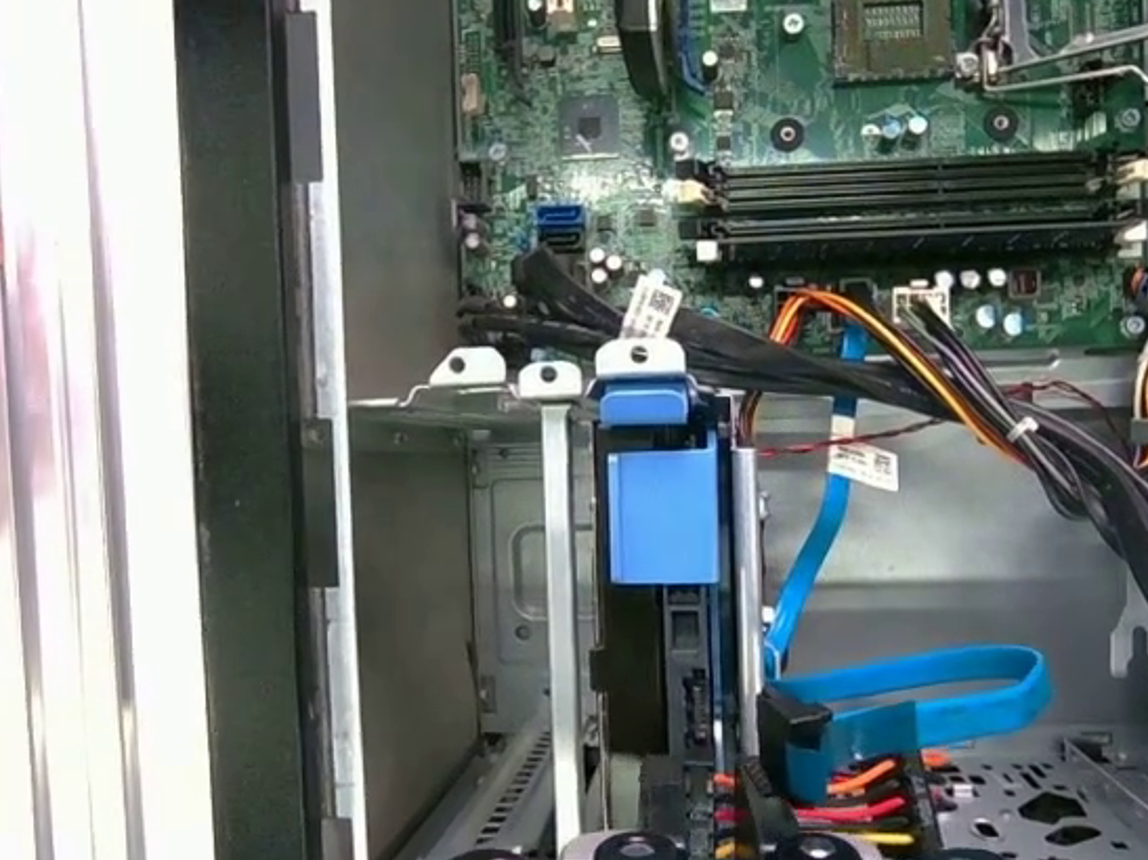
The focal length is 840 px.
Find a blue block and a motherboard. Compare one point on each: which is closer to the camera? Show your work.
Blue block: at (660, 489), depth ≈ 16.4 cm
Motherboard: at (750, 129), depth ≈ 30.1 cm
Depths: 16.4 < 30.1
Closer to the camera: blue block
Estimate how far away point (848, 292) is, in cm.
27.4
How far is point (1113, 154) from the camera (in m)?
0.277
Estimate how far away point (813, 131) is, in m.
0.299
